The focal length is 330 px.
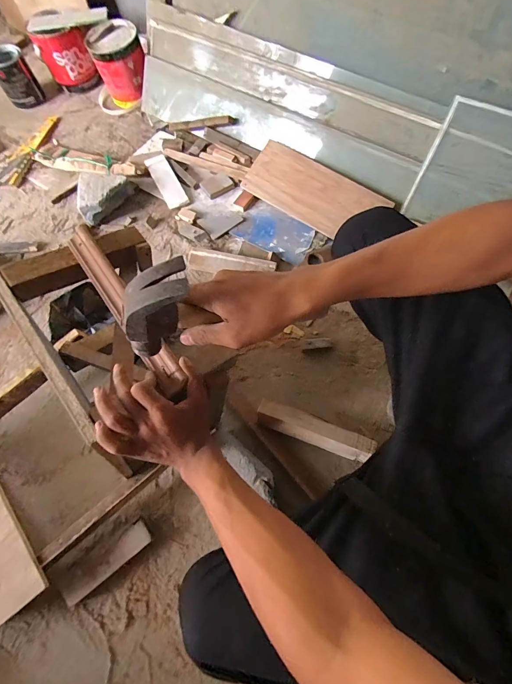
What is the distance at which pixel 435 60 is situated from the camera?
0.70m

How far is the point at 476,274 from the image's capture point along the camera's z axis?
31.2 cm

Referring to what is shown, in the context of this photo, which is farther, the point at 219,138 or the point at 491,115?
the point at 219,138

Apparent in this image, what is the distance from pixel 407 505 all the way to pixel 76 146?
1283 millimetres

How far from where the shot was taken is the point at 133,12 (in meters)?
1.08

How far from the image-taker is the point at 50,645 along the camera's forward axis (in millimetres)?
572

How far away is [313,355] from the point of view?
0.76m

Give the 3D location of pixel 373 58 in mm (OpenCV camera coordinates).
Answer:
(266, -629, 750)

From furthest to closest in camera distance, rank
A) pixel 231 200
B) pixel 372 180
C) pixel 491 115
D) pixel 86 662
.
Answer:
pixel 231 200 → pixel 372 180 → pixel 491 115 → pixel 86 662

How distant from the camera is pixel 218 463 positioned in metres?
0.38

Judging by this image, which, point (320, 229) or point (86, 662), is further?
point (320, 229)

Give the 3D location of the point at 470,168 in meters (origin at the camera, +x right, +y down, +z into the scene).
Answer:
(0.497, -0.397, 0.752)

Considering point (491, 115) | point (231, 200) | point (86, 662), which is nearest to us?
point (86, 662)

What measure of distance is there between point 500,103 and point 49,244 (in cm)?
110.9

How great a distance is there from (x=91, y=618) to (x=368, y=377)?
0.69m

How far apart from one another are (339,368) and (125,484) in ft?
1.59

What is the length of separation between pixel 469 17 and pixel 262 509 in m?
0.94

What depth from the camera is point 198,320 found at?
1.066 feet

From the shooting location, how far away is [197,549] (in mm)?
627

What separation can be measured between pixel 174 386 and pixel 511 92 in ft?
2.90

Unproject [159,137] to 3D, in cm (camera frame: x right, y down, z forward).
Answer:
(-28.4, -60.8, 103.6)

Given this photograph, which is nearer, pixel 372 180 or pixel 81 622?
pixel 81 622

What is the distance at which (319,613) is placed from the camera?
240mm
